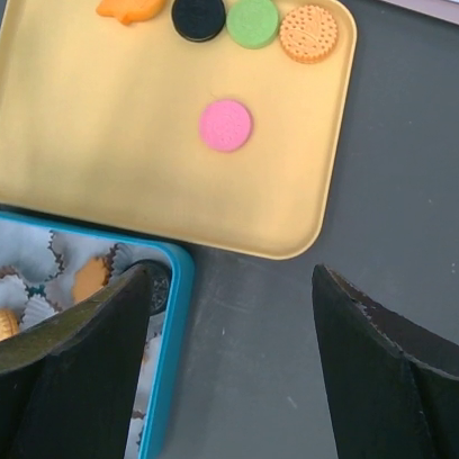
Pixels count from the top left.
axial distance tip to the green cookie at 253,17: 11.3 inches.
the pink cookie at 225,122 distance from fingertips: 9.5 inches.
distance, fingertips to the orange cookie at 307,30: 11.1 inches.
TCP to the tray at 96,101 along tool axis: 9.6 inches.
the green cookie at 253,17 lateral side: Right.
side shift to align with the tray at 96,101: 4.9 inches left.
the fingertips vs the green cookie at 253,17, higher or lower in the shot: Lower.
